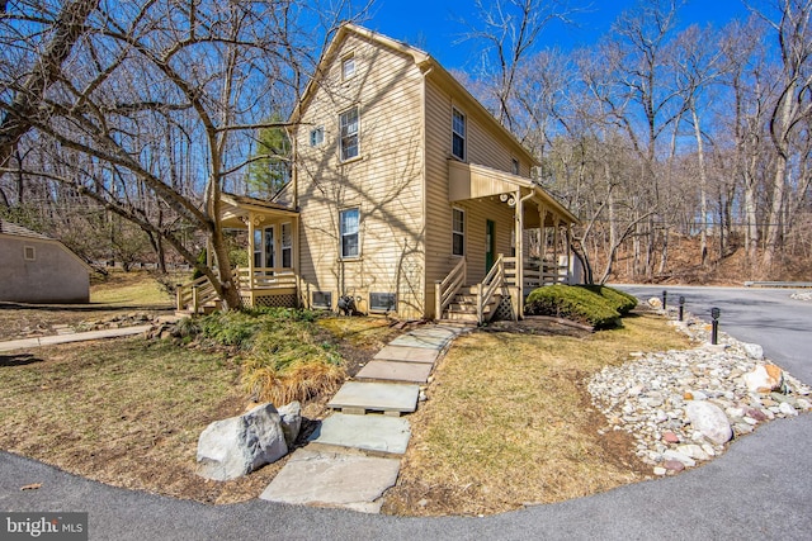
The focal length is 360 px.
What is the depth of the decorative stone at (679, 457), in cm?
323.6
